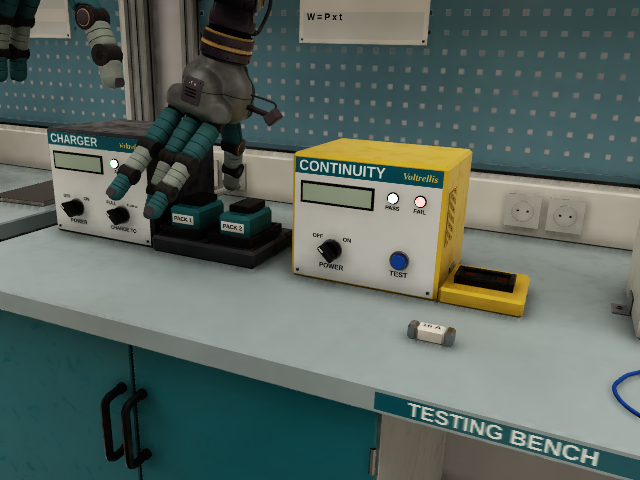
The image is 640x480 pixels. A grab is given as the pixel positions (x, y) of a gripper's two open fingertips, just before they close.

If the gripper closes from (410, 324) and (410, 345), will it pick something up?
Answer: Yes

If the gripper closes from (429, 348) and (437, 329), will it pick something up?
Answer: Yes

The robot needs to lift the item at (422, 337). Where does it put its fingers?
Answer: [[398, 331], [463, 345]]

